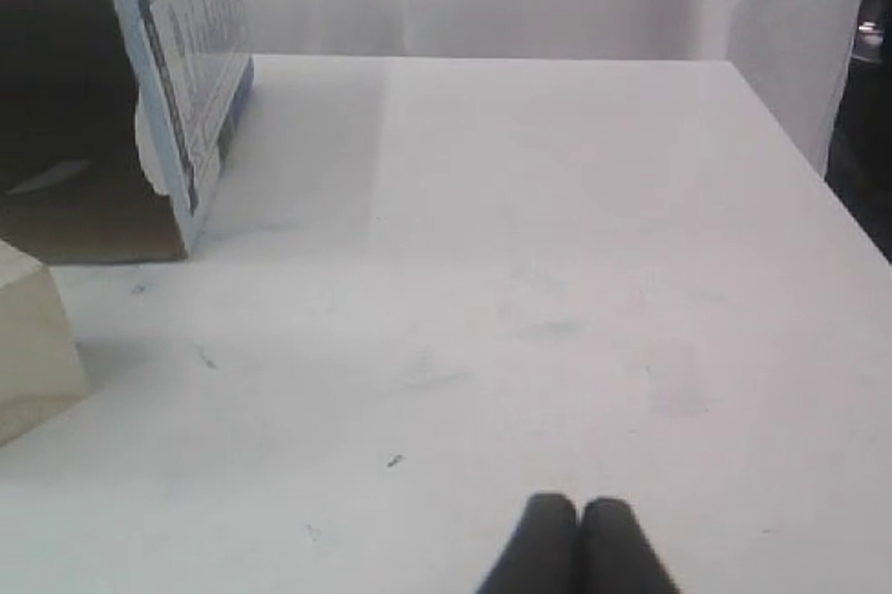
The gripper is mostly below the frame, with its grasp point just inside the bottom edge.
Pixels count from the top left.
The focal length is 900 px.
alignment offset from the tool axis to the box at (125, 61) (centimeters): 19.5 left; 4.2 up
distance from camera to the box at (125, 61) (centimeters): 40.0
